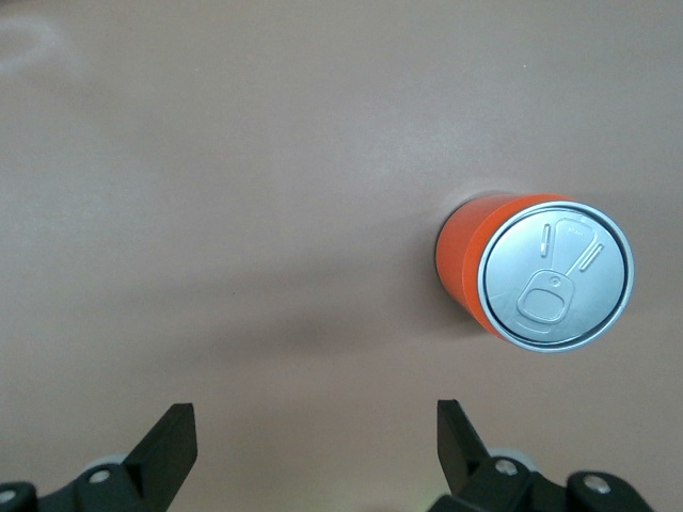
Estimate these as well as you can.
* **the spot at (100,405) range from camera (m):** 0.714
* **distance from camera to the spot at (336,112) (m):** 0.628
* **the spot at (169,363) depth (m):** 0.696
* **the spot at (180,318) behind the spot at (559,259) (depth) (m):** 0.247
